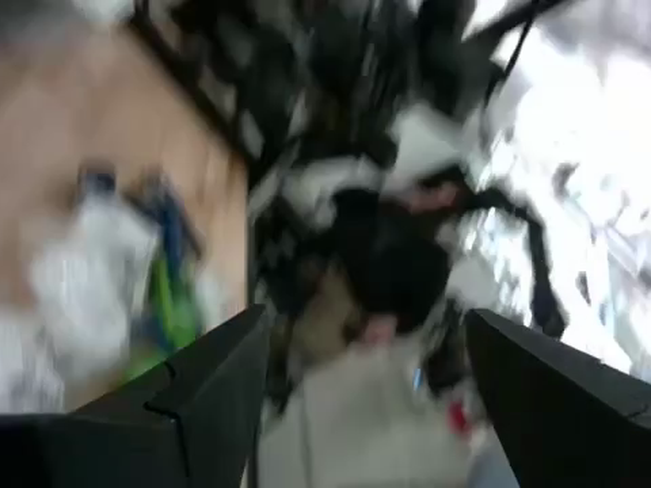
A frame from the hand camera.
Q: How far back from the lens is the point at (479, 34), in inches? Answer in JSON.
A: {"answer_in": 14.1}
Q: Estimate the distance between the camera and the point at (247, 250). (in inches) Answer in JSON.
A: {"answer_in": 17.6}
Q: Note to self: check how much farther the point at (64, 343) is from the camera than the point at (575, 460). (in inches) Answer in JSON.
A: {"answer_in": 6.7}
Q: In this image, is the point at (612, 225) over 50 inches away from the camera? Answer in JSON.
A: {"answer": true}
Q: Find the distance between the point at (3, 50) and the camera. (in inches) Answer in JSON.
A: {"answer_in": 11.0}
